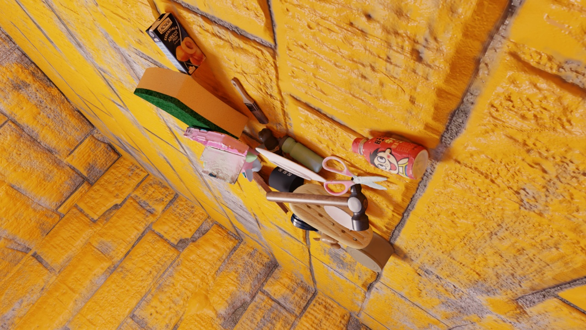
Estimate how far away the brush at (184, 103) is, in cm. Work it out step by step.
Edges: (143, 74), (241, 132)
Physical size across the view ≈ 29.7 cm
Size in the image = √((241 - 143)² + (132 - 74)²) = 114 px
Focal length ≈ 420 px
Depth = focal length · physical size / size in the image = 420 · 29.7 / 114 = 109.4 cm
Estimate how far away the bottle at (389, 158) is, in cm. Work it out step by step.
Edges: (352, 143), (426, 166)
Physical size across the view ≈ 14.2 cm
Size in the image = √((426 - 352)² + (166 - 143)²) = 77 px
Depth = focal length · physical size / size in the image = 420 · 14.2 / 77 = 77.5 cm
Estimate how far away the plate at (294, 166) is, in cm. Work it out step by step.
Edges: (254, 148), (324, 182)
Physical size across the view ≈ 20.1 cm
Size in the image = √((324 - 254)² + (182 - 148)²) = 78 px
Depth = focal length · physical size / size in the image = 420 · 20.1 / 78 = 108.2 cm
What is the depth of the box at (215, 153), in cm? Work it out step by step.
Edges: (183, 135), (245, 157)
Physical size across the view ≈ 17.0 cm
Size in the image = √((245 - 183)² + (157 - 135)²) = 66 px
Depth = focal length · physical size / size in the image = 420 · 17.0 / 66 = 108.2 cm
